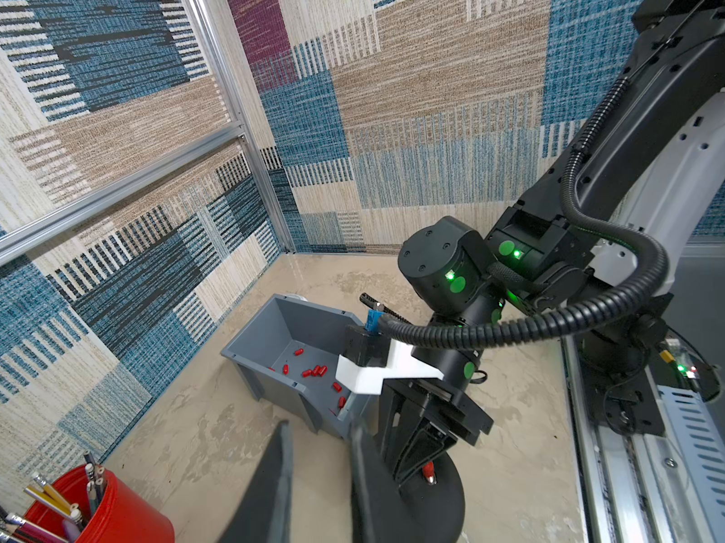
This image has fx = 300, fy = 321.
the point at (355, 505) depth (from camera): 73 mm
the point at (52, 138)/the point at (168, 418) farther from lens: the point at (168, 418)
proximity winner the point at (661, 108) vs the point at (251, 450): the point at (661, 108)
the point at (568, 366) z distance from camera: 507 mm
